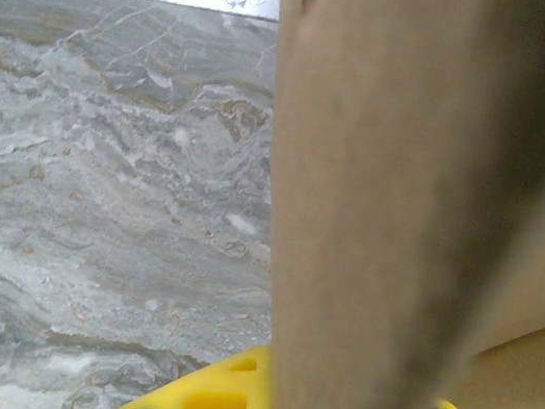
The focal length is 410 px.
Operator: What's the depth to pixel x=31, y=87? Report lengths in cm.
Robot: about 41.1 centimeters
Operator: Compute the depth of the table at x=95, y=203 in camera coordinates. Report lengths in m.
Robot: about 0.390 meters
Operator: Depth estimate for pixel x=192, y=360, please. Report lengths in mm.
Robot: about 367 millimeters
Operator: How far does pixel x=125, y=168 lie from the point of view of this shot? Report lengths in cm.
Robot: about 40.6 centimeters
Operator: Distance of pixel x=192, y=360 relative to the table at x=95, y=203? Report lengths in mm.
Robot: about 174 millimeters
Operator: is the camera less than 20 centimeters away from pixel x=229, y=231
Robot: no
